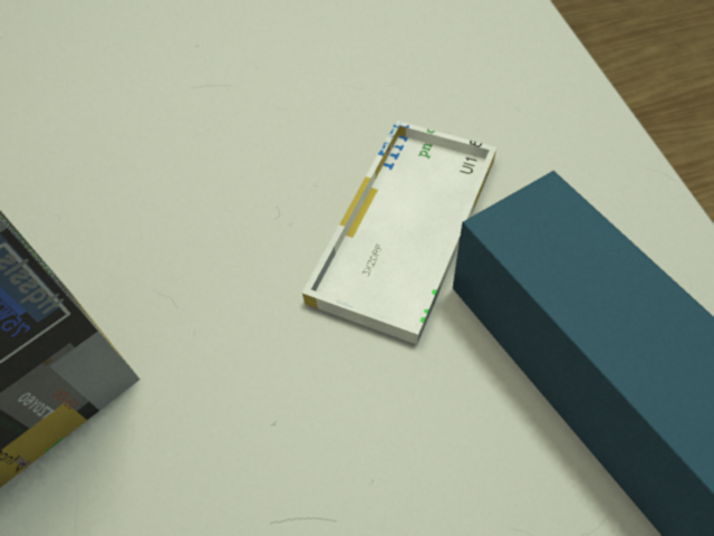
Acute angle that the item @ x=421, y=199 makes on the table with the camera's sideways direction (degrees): 67°
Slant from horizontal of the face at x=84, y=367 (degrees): 90°
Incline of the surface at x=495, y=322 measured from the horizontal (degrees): 90°
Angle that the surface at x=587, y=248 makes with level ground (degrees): 0°
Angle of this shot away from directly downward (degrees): 33°
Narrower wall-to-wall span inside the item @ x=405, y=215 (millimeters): 54 mm
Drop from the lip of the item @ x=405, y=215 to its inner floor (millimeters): 8 mm
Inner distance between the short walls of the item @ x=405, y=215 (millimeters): 118 mm
